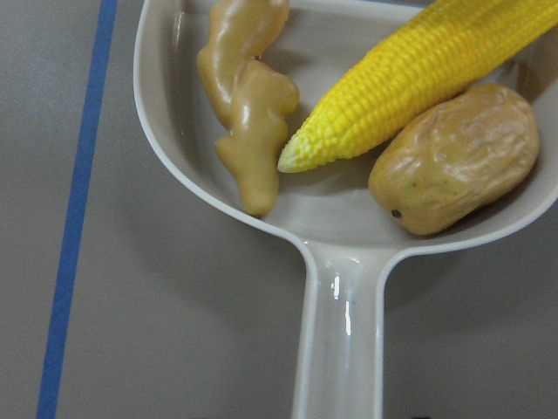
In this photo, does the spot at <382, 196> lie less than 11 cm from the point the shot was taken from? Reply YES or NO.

NO

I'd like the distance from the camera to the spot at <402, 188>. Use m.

0.190 m

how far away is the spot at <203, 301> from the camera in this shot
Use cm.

21.9 cm

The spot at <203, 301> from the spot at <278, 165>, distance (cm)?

8.4 cm

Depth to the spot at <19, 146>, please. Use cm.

23.3 cm

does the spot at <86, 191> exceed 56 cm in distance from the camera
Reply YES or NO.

NO

